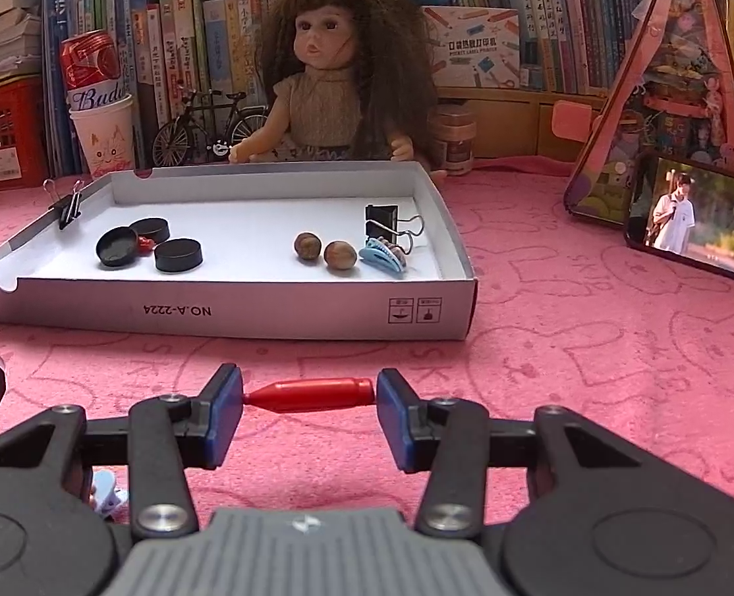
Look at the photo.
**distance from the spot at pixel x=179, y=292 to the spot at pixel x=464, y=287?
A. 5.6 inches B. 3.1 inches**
A

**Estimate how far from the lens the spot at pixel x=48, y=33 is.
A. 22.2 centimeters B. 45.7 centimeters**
B

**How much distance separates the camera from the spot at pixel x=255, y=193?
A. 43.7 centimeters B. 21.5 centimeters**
A

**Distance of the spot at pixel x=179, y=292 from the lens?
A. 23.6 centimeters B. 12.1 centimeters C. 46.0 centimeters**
A

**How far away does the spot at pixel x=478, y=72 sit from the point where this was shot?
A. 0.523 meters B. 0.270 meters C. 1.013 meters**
A

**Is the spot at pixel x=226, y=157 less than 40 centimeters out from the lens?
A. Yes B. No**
B

